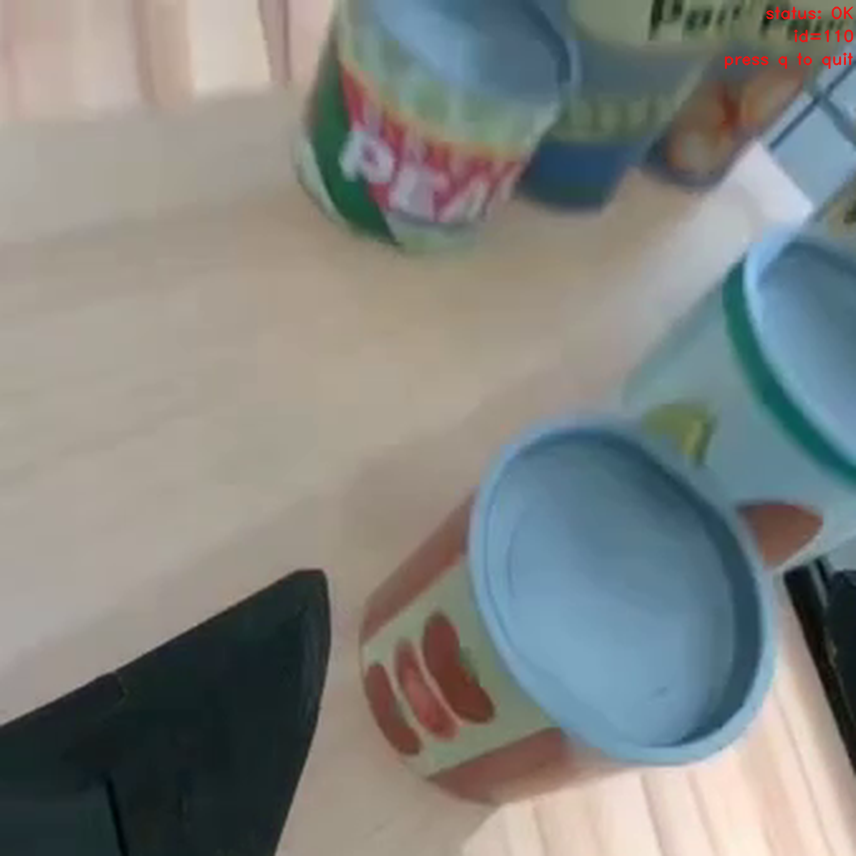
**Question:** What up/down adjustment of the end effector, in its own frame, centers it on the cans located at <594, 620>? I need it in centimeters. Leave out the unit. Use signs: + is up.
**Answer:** -2.3

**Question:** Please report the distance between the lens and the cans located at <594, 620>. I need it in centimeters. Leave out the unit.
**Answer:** 14.7

